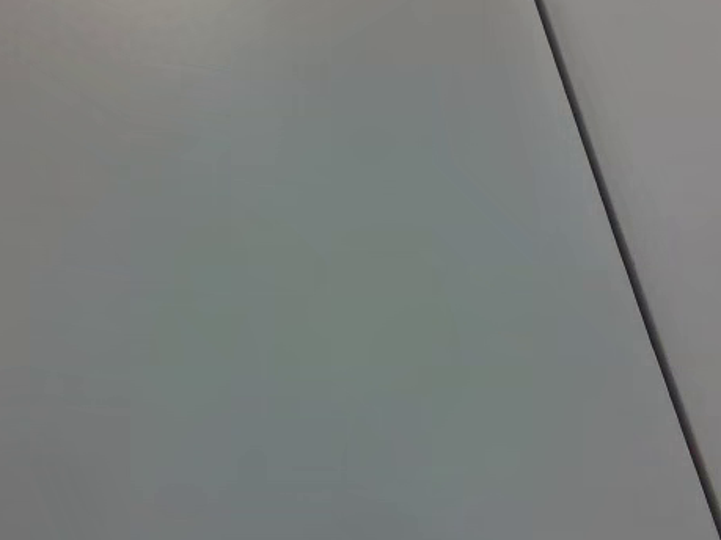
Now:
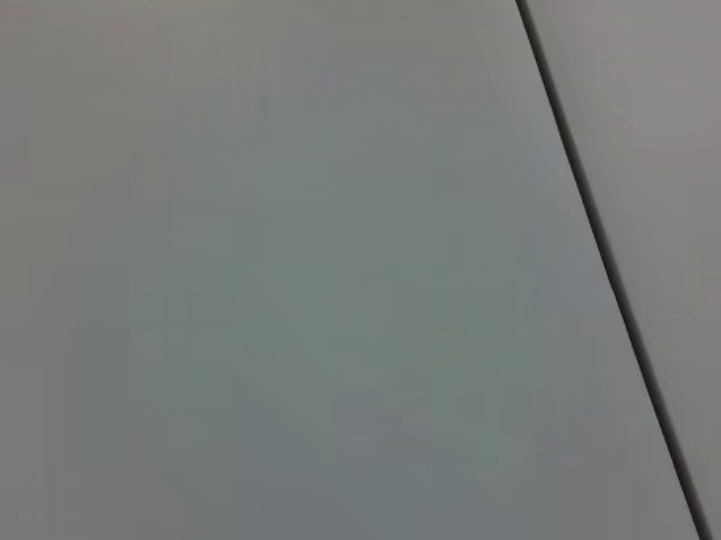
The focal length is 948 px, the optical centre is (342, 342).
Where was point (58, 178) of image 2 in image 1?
[199, 246]
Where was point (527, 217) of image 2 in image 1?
[583, 293]
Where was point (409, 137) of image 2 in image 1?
[486, 225]
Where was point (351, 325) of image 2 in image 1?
[438, 374]
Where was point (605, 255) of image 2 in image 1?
[647, 327]
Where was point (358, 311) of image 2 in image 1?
[445, 363]
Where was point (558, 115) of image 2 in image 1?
[608, 212]
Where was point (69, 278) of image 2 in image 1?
[208, 327]
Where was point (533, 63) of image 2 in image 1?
[588, 170]
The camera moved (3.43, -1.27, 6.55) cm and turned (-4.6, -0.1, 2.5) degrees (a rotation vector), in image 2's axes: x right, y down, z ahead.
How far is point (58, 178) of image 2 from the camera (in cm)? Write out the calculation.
Match in image 1: (199, 246)
Lens distortion: small
With the camera's turn undone = (199, 246) rotated by (4.6, 0.1, -2.5) degrees = (193, 175)
Shift in x = 193 - 58 = 135 px
Pixels from centre = 193 - 342 = -149 px
Depth = (focal length × move right - pixels from centre × move ahead) / shift = (948 × 3.43 - (-149) × 6.55) / 135 = (3251.64 - (-975.95)) / 135 = 4227.59 / 135 = 31.3 cm
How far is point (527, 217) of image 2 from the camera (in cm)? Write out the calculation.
Match in image 1: (583, 293)
Lens distortion: small
With the camera's turn undone = (583, 293) rotated by (4.6, 0.1, -2.5) degrees = (583, 206)
Shift in x = 583 - 527 = 56 px
Pixels from centre = 583 - 342 = 241 px
Depth = (focal length × move right - pixels from centre × move ahead) / shift = (948 × 3.43 - 241 × 6.55) / 56 = (3251.64 - 1578.55) / 56 = 1673.09 / 56 = 29.9 cm
